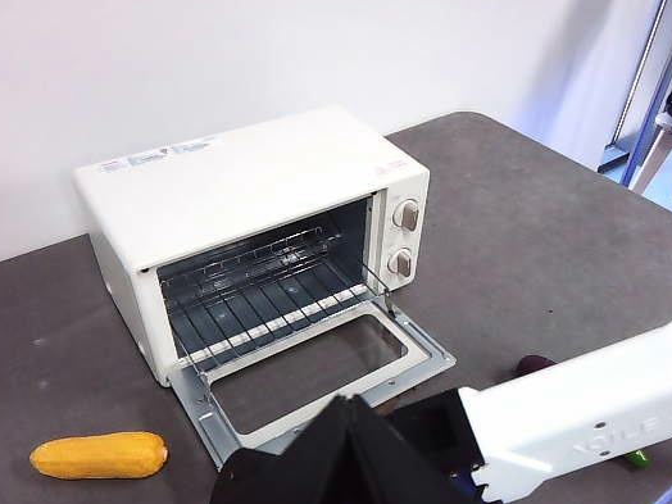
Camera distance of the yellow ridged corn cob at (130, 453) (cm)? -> 57.9cm
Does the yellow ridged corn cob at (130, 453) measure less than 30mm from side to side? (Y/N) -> N
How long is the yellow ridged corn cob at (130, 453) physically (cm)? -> 13.6cm
